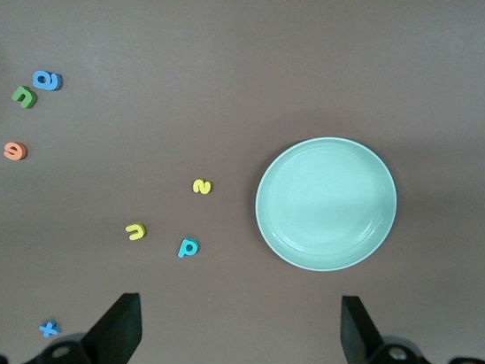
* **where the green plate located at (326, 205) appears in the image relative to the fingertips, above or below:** above
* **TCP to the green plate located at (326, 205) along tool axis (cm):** 33.9
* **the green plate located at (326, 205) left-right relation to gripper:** right
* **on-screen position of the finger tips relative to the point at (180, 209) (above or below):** below
